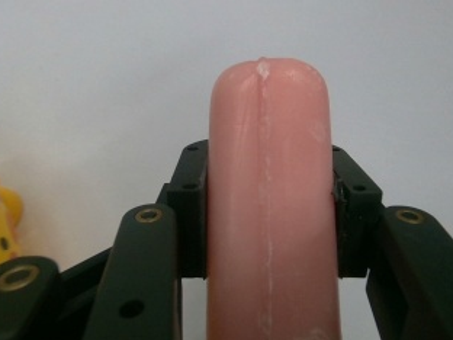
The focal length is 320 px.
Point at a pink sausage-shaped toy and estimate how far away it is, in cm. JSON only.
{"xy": [272, 269], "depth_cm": 7.2}
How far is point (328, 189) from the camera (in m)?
0.080
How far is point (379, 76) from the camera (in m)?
0.232
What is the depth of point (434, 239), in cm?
6.7
